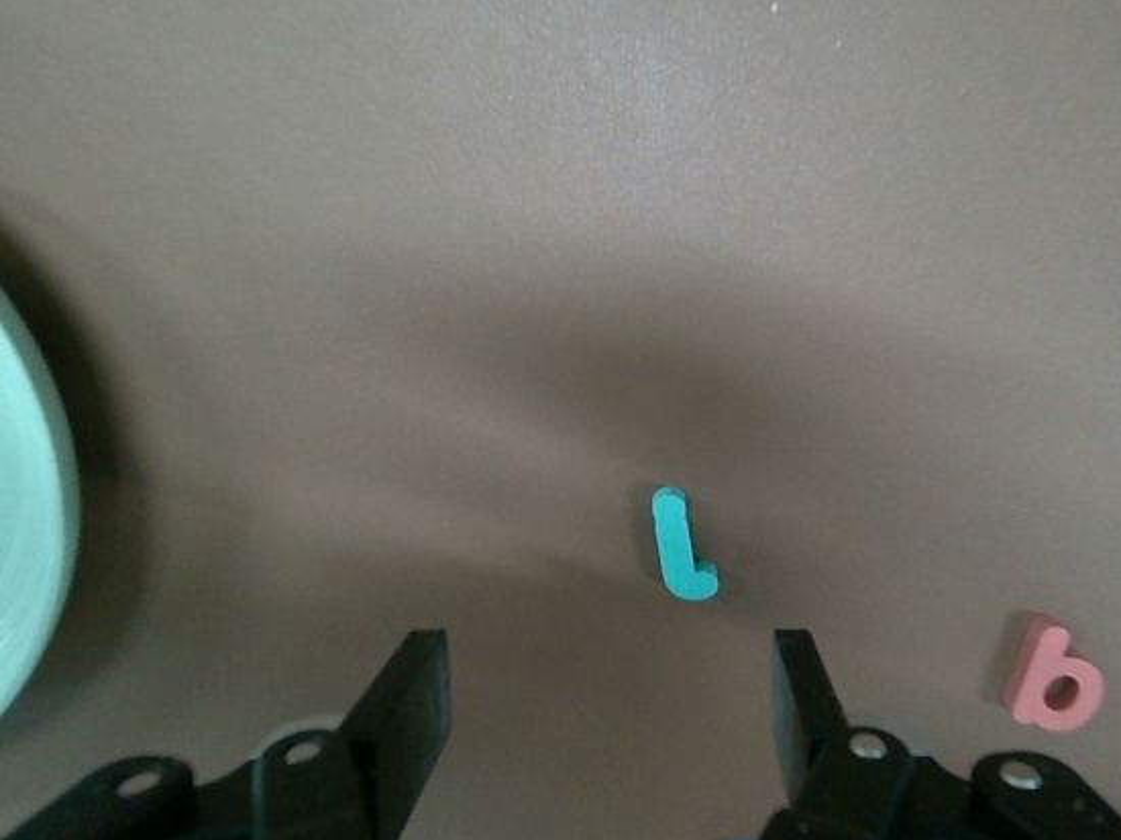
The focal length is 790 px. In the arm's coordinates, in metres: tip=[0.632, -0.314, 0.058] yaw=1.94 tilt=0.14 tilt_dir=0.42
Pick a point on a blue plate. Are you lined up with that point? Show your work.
Blue plate: pixel (37, 467)
Where the gripper would land: (621, 530)
Error right in the picture ≈ -0.146 m
Error up in the picture ≈ 0.030 m
Picture right, in the arm's axes = (cos(yaw), sin(yaw)) = (cos(1.94), sin(1.94)) = (-0.361, 0.933)
Picture up, in the arm's axes = (-sin(yaw), cos(yaw)) = (-0.933, -0.361)
Move = error right · picture right + error up · picture up = -0.146 · (-0.361, 0.933) + 0.030 · (-0.933, -0.361) = (0.025, -0.147) m
Target = tip + move = (0.632, -0.314) + (0.025, -0.147) = (0.657, -0.461) m
Distance to move = √(0.025² + (-0.147)²) = 0.149 m
Lined up (within 0.02 m)? 0.149 ≥ 0.02, so no
